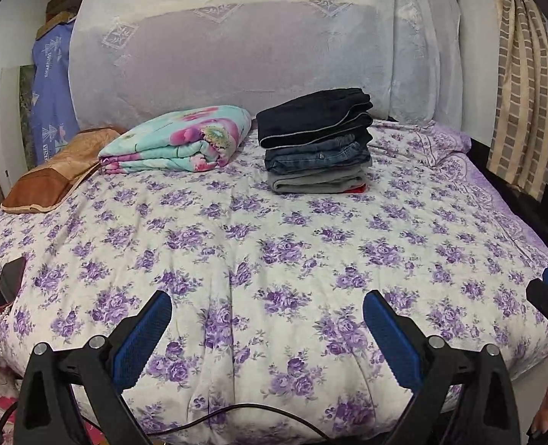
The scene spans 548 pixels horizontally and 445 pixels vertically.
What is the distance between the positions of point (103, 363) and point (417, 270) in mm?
387

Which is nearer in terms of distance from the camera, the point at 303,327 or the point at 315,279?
the point at 303,327

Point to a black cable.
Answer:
(249, 405)

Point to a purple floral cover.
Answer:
(269, 245)

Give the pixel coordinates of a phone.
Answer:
[10, 283]

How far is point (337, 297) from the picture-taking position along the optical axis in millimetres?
281

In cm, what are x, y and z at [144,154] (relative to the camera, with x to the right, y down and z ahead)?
(-38.1, -20.3, 59.5)

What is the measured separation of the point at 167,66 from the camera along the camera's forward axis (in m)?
0.753

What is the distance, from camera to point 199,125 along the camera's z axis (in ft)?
2.013

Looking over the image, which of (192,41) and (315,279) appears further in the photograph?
(192,41)

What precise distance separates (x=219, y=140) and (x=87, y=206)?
38.1 centimetres

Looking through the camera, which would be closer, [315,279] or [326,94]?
[315,279]

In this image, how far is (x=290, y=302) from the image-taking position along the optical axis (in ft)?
0.896

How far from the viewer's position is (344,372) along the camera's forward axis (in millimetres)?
194

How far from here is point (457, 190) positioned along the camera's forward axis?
61.0cm

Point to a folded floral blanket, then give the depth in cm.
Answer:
[178,138], 57.7 cm

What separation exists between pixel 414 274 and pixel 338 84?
0.809m

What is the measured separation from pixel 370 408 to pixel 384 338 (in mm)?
154

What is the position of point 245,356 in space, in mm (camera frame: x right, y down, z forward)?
(-29, 138, 211)

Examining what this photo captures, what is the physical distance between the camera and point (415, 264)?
12.80 inches

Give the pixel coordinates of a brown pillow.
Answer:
(60, 169)

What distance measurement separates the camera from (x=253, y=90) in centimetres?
85.8
